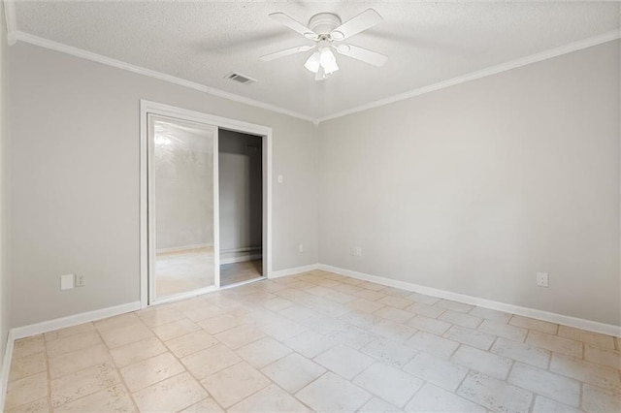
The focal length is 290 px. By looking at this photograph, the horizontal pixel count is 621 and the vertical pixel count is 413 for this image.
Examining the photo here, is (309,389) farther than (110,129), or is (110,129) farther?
(110,129)

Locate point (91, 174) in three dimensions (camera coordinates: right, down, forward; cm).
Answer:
(-207, -31, 274)

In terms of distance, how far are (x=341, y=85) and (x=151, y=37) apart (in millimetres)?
1978

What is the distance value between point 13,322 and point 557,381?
157 inches

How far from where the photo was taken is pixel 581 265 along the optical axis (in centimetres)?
254

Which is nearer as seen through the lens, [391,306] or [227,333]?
[227,333]

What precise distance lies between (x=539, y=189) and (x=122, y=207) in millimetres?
4079

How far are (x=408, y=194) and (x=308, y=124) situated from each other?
6.79ft

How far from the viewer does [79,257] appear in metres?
2.67

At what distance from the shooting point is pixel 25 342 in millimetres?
2295

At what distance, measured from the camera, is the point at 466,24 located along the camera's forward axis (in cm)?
225

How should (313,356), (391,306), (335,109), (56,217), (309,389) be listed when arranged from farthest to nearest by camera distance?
(335,109), (391,306), (56,217), (313,356), (309,389)

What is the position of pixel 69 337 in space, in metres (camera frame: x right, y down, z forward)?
(-2.00, 1.09, 2.39)

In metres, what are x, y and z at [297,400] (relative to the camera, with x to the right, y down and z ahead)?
(-0.07, 1.11, 1.65)

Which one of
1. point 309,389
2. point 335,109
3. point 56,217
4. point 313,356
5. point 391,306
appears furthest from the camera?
point 335,109

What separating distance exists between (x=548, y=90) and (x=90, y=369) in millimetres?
4360

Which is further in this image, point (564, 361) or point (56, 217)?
point (56, 217)

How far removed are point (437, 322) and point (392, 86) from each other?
2.65 metres

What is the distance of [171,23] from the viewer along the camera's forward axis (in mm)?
2248

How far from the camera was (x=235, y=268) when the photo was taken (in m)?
4.95

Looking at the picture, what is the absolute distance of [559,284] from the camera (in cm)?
264

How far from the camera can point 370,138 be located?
411 centimetres

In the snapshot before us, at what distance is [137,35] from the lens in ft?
7.89
